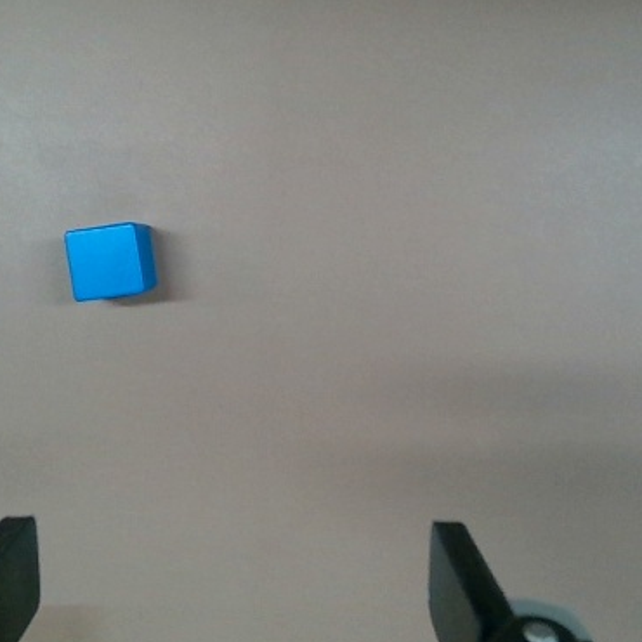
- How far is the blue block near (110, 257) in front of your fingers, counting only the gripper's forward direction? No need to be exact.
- Approx. 30 cm.
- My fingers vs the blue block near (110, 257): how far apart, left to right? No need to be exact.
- My estimate is 11 cm left.
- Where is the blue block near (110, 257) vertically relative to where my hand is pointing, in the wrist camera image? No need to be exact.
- 5 cm up relative to the gripper axis.
